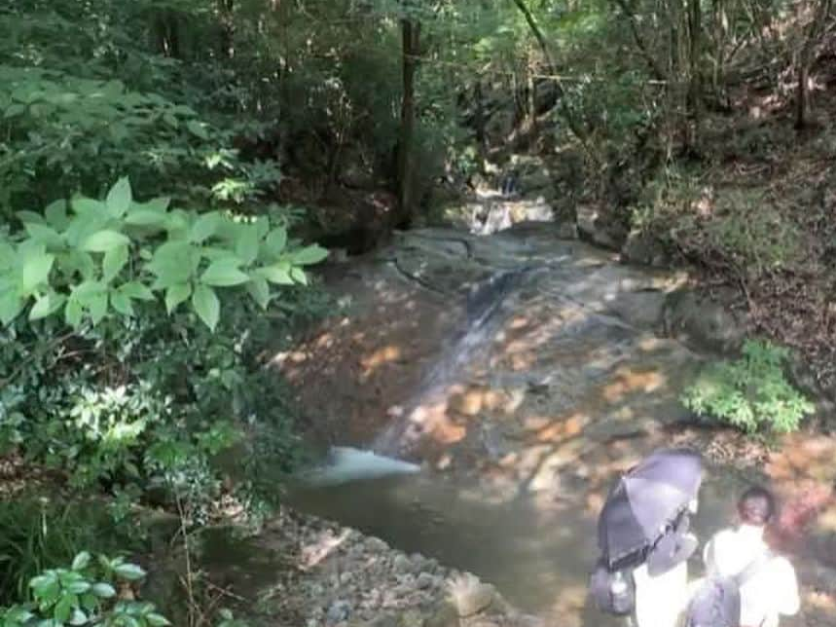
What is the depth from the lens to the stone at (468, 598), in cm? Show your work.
Opposite edges: (447, 595), (495, 595)
Actual size across the view ≈ 28.0 cm
Apparent size = 495 − 447 = 48 px
Focal length ≈ 870 px
Distance = focal length × actual size ÷ apparent size = 870 × 28.0 ÷ 48 = 507.5 cm
